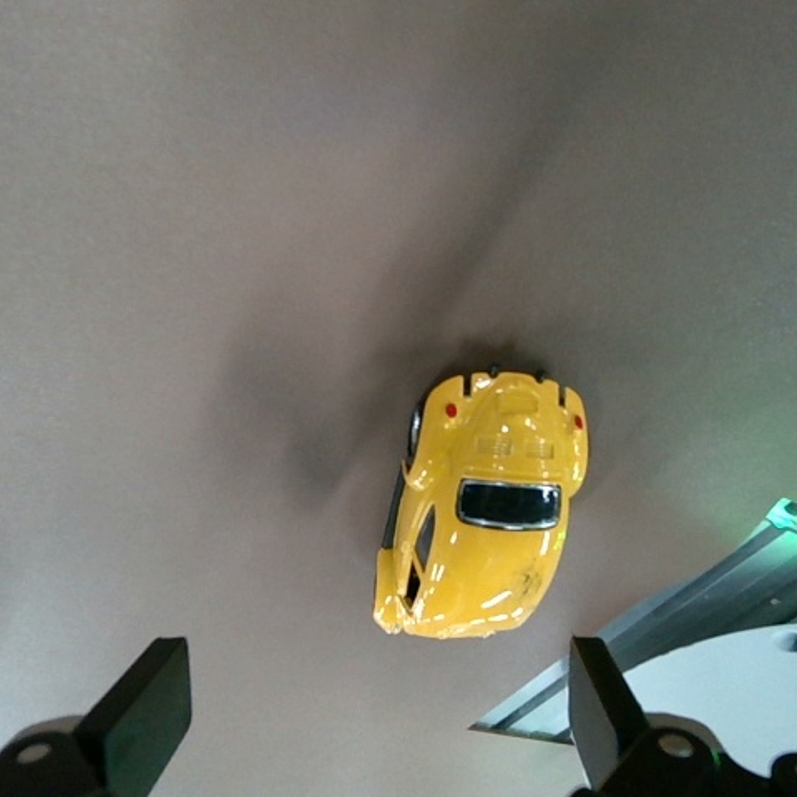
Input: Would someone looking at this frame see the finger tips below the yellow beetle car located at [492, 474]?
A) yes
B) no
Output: A
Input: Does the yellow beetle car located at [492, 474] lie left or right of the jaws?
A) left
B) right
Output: B
